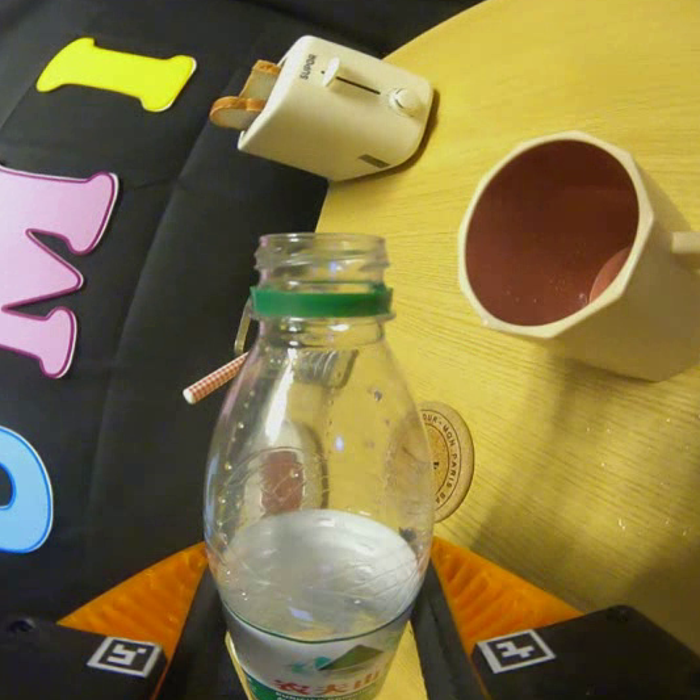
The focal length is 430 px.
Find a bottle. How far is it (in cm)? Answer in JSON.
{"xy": [321, 501], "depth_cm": 8.8}
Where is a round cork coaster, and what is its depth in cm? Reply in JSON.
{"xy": [444, 424], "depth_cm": 28.5}
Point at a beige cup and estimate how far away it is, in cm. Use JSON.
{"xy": [583, 258], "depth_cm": 17.5}
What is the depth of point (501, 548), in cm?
21.3
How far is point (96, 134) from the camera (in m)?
0.54
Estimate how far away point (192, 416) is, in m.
0.66
